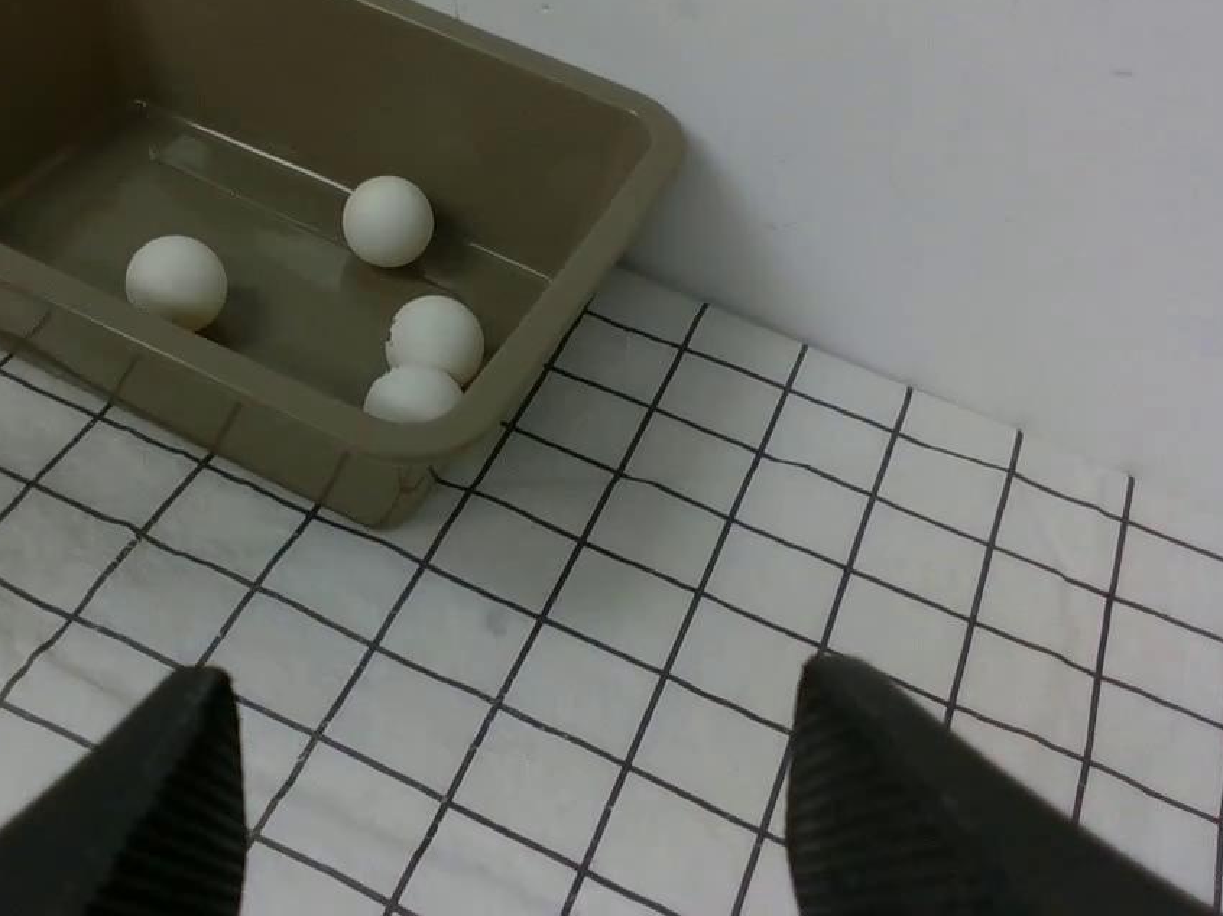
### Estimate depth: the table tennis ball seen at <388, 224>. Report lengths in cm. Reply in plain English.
From the viewpoint of this photo, the table tennis ball seen at <388, 224> is 56.7 cm away.

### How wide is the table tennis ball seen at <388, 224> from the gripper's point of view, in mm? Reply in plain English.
The width across the table tennis ball seen at <388, 224> works out to 39 mm.

